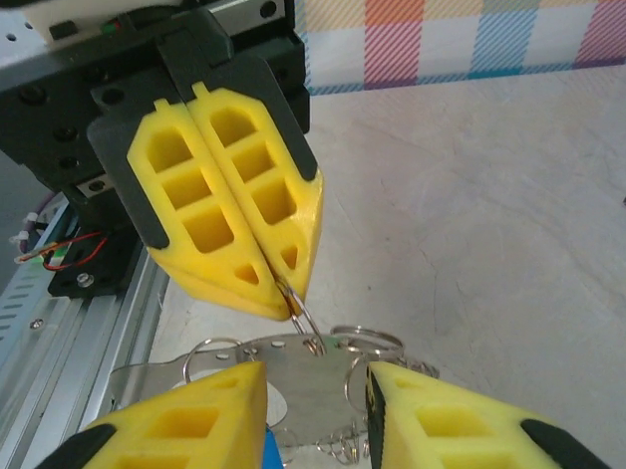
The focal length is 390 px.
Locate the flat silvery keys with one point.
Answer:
(305, 393)

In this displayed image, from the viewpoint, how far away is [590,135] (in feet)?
1.512

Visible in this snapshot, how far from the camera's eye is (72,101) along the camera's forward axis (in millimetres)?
108

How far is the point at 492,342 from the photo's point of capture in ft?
0.923

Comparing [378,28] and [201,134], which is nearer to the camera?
[201,134]

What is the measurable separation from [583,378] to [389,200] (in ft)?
0.723

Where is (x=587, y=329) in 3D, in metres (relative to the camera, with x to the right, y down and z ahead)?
(0.199, 0.069, 0.283)

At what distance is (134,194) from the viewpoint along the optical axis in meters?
0.097

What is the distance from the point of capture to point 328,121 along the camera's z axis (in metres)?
0.534

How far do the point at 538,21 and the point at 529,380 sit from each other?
58.2cm

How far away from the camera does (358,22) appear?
58.2 cm

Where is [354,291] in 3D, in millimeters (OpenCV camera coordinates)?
(34, 47, 325)

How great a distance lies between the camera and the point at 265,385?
0.296 ft

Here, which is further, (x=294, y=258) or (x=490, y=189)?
(x=490, y=189)

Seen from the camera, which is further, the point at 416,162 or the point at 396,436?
the point at 416,162

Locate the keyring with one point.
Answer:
[301,316]

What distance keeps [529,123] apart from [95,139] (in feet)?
1.720

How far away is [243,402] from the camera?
7.1cm
